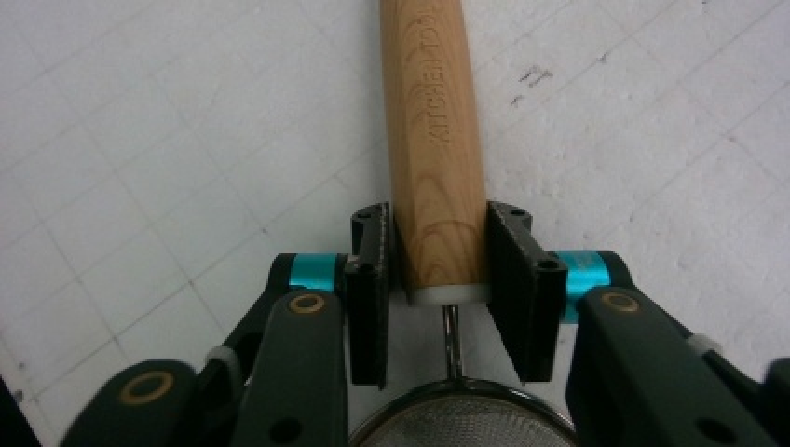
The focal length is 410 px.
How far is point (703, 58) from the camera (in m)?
0.12
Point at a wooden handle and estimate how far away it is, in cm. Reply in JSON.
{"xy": [429, 94], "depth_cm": 9.5}
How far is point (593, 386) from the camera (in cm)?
6.2
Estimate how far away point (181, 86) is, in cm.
11.8
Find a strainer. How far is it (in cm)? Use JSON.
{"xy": [459, 412], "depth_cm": 8.3}
